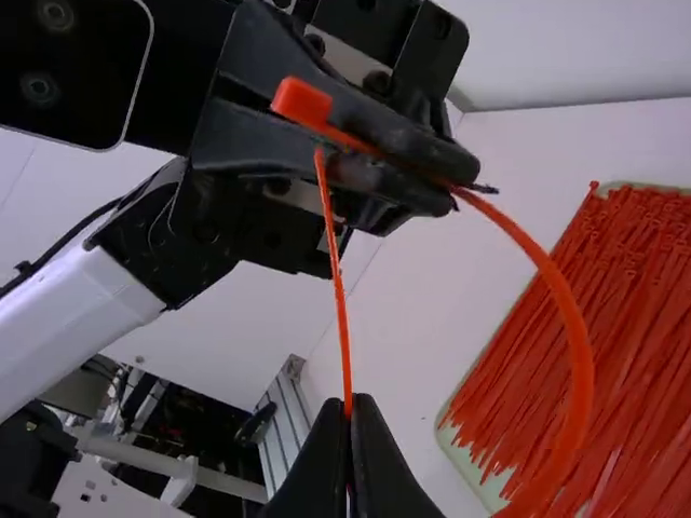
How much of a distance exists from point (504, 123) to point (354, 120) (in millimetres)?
760

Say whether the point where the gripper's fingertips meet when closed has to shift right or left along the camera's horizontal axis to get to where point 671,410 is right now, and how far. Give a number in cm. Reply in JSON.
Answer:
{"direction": "right", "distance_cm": 26.0}

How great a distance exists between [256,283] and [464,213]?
1.343 feet

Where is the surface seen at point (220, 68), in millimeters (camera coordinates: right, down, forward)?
(-34, -53, 114)

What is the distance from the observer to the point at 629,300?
0.404m

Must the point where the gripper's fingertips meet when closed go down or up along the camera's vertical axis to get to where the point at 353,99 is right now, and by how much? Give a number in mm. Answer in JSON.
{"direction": "up", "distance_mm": 62}

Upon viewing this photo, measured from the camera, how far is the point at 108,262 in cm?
21.2

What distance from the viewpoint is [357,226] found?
0.132m

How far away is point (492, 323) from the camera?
0.541 m

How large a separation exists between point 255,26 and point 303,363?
843 mm

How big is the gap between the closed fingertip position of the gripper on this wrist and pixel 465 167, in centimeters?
6.0

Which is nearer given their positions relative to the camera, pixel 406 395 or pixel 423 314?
pixel 406 395

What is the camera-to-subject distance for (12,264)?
27.25 inches

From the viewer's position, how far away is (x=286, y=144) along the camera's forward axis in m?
0.086

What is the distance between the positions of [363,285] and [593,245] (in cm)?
46.8

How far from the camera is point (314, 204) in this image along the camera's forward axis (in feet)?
0.438

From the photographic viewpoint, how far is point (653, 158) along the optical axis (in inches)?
18.52

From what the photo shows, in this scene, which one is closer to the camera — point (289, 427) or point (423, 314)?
point (423, 314)

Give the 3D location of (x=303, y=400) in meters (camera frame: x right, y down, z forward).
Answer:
(-0.083, 0.263, 0.813)

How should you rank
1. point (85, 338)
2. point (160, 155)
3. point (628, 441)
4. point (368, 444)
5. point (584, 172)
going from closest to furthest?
point (368, 444) → point (85, 338) → point (628, 441) → point (584, 172) → point (160, 155)

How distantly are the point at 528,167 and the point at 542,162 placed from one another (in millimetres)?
24

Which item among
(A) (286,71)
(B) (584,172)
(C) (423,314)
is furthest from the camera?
(C) (423,314)

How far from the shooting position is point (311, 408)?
788 millimetres

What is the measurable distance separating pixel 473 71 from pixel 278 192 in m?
0.747

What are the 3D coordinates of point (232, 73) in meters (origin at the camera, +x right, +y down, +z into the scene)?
(-0.030, -0.049, 0.109)

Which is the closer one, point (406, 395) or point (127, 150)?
point (406, 395)

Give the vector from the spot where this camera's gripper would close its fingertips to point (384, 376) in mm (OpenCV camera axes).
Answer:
(59, 141, 570)
